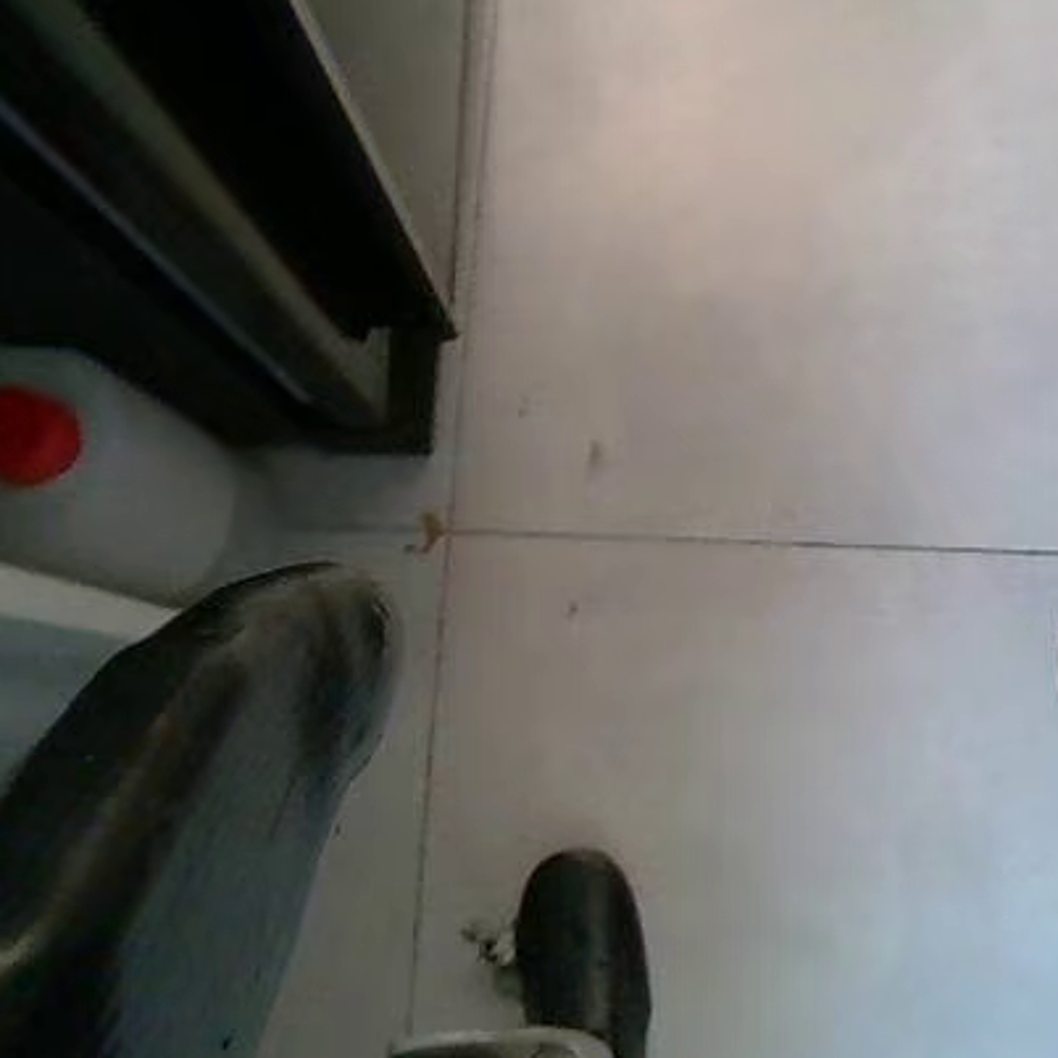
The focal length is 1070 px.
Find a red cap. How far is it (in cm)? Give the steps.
Position in the image: (48, 464)
Endpoints: (7, 486), (29, 388)
Span in the image = √((29 - 7)² + (486 - 388)²) = 100 px
Physical span ≈ 4.4 cm
Distance = focal length × physical span / span in the image = 1070 × 4.4 / 100 = 47.1 cm
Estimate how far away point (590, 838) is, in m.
0.665
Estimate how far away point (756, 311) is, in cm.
72.6
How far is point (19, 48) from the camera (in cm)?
27.5
